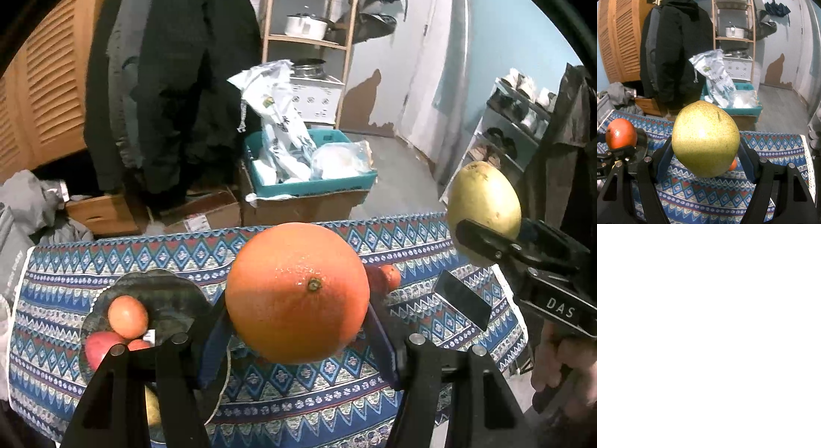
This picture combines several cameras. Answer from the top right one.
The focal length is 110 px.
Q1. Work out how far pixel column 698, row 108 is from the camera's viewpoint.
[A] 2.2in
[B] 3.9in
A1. [B]

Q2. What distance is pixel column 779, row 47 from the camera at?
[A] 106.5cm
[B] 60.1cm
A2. [A]

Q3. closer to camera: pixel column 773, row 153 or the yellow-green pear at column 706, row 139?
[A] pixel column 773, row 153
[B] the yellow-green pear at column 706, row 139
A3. [B]

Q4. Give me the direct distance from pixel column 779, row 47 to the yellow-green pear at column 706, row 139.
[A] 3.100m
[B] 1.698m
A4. [B]

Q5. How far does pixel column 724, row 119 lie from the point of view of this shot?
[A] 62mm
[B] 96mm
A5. [B]

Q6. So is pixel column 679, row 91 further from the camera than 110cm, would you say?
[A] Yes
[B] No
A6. [B]

